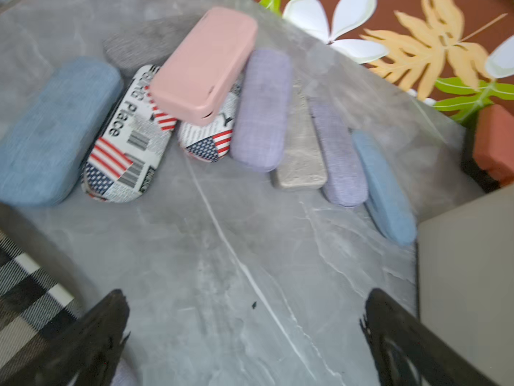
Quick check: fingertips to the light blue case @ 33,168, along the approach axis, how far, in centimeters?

About 11.6cm along the axis.

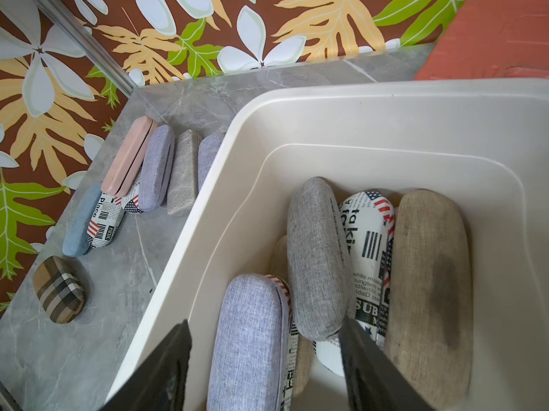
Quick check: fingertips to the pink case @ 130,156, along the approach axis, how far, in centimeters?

About 36.9cm along the axis.

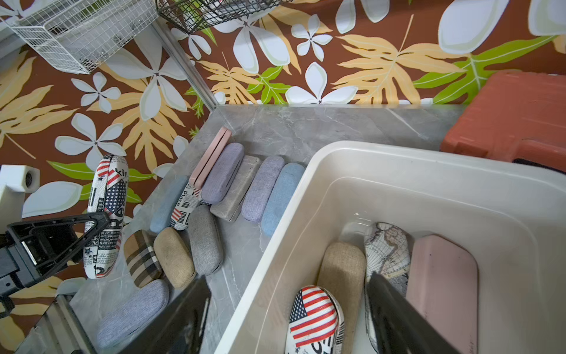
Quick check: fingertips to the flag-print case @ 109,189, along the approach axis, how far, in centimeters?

About 17.1cm along the axis.

